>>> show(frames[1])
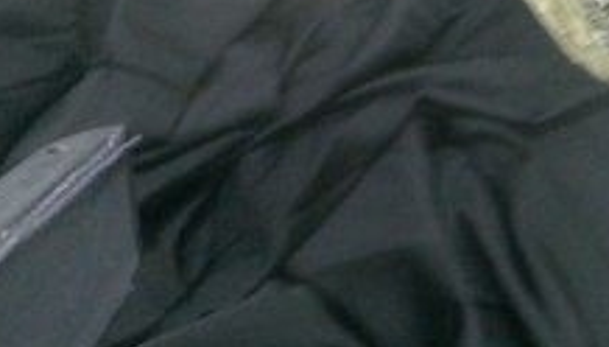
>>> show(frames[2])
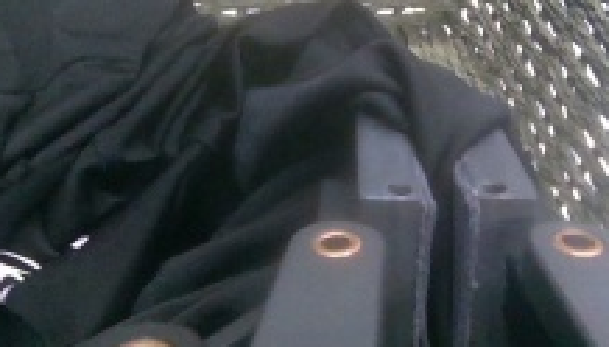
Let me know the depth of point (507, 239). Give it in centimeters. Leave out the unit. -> 8
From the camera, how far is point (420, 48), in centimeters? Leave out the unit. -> 30
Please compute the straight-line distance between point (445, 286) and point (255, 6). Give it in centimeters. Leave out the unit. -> 21
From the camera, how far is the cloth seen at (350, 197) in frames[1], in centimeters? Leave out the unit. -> 16
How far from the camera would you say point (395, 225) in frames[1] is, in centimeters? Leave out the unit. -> 15
